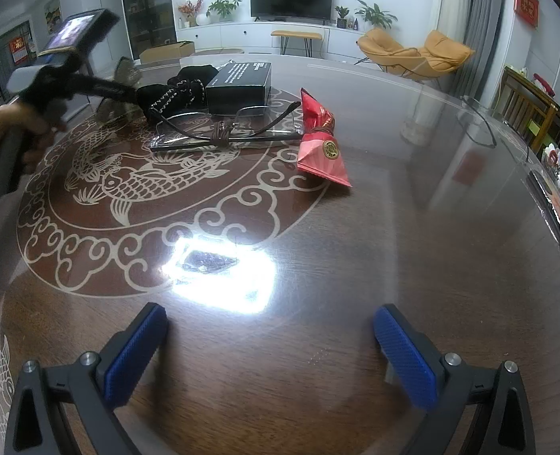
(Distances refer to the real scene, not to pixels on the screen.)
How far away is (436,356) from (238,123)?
9.28 inches

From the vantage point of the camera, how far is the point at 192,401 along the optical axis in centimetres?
8.5

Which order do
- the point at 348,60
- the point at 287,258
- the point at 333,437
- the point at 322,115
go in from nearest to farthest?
the point at 333,437 < the point at 287,258 < the point at 322,115 < the point at 348,60

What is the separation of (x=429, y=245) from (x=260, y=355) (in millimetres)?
126

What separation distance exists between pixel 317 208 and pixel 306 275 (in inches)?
1.92

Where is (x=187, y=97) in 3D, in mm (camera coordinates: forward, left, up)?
(220, 96, 138)

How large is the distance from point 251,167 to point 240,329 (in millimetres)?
118

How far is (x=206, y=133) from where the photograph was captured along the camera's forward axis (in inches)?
8.34

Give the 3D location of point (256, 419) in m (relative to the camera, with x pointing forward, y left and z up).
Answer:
(0.083, 0.009, -0.083)

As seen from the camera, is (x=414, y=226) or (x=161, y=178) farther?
(x=161, y=178)

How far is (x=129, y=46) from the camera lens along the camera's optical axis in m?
2.354

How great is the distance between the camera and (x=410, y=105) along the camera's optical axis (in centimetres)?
29.4

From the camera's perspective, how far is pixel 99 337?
9.7cm

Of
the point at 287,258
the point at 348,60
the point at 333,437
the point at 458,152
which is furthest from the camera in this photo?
the point at 348,60

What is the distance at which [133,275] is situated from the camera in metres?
0.122

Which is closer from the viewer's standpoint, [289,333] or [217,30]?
[289,333]

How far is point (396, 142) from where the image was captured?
218mm

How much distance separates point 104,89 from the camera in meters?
0.171

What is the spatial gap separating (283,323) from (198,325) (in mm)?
42

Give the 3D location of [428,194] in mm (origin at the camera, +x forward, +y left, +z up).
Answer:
(173, -121, 28)

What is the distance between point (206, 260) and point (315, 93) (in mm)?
257

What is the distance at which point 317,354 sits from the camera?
0.103 meters

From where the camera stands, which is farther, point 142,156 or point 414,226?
point 142,156
